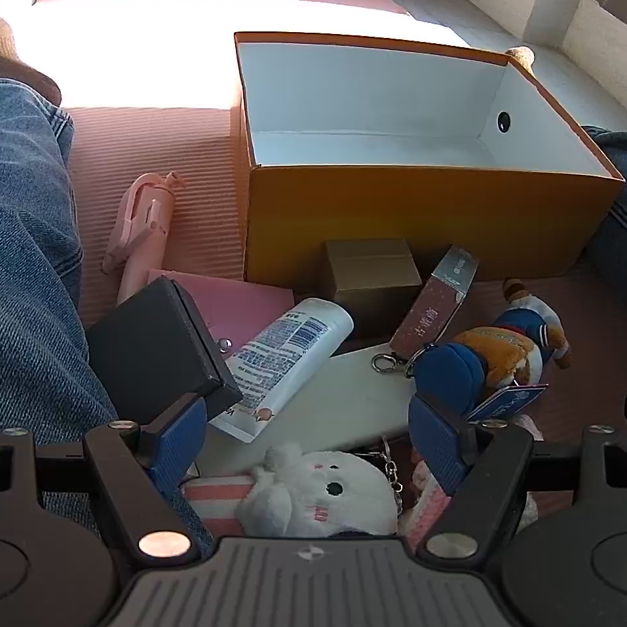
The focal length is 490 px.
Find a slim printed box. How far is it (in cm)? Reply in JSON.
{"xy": [436, 301], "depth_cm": 28.0}
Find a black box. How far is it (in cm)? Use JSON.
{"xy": [157, 350], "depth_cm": 22.2}
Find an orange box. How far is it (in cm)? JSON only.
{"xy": [426, 206], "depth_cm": 30.8}
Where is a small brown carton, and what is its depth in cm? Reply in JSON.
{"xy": [370, 275], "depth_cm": 30.6}
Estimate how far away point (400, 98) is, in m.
0.47
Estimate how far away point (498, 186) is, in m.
0.30
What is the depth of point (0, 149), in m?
0.28
